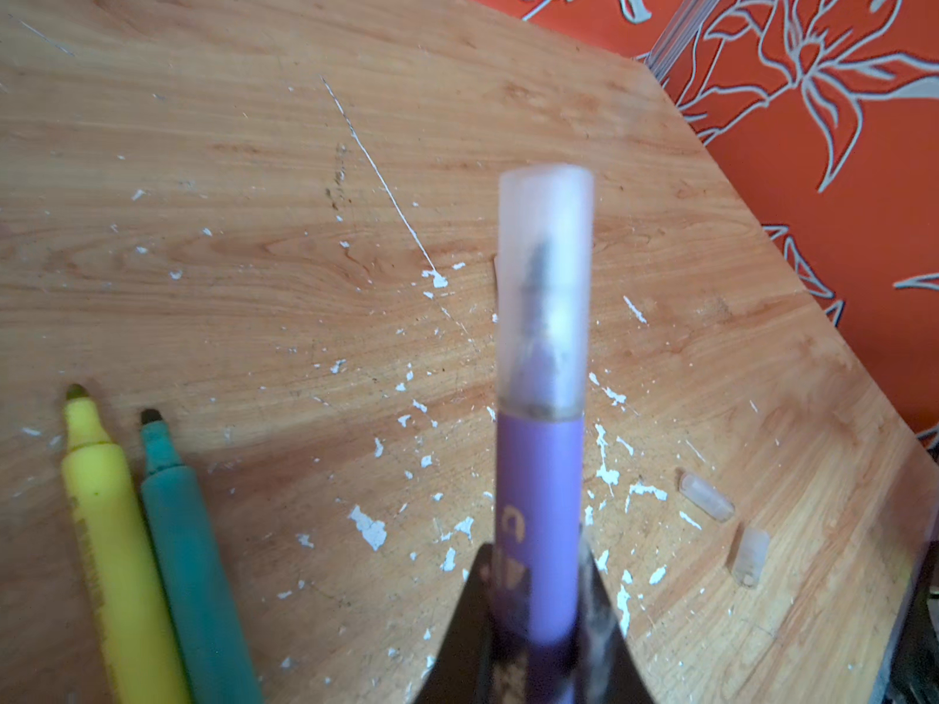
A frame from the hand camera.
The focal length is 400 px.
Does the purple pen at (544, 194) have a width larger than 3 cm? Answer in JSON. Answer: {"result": false}
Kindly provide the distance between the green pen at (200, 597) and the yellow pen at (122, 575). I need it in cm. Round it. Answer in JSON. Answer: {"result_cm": 2}
